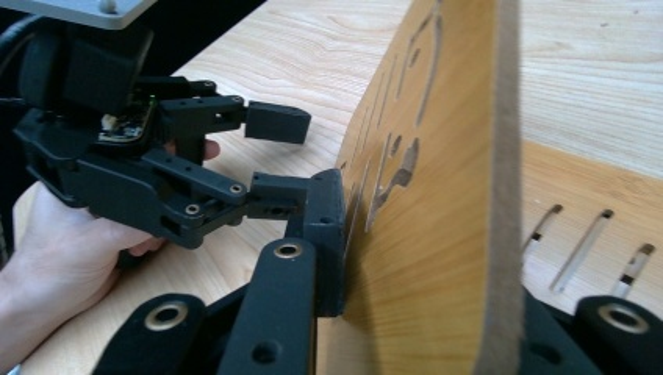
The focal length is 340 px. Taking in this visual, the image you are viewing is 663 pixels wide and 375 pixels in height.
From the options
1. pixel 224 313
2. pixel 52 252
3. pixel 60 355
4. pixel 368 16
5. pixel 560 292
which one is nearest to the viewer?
pixel 224 313

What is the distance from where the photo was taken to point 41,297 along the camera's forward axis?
0.602 feet

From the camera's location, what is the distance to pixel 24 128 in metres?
0.137

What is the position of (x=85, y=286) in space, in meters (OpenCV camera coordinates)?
(-0.138, 0.056, 0.189)

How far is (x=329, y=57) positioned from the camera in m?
0.299

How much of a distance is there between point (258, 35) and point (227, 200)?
1.001 ft

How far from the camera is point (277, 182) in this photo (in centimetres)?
15.9

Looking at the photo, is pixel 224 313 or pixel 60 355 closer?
pixel 224 313

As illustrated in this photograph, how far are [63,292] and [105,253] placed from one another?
1.58 inches

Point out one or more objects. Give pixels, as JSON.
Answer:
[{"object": "board", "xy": [437, 235]}]

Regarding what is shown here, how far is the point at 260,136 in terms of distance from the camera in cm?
22.1

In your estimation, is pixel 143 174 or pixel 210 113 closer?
pixel 143 174

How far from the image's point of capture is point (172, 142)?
0.622 ft

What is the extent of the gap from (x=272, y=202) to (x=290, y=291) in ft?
0.325

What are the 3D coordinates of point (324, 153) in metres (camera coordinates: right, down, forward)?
(-0.004, -0.022, 0.224)

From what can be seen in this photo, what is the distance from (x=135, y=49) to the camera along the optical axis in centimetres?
13.3

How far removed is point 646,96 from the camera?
0.534ft

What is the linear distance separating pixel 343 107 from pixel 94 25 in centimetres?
16.0
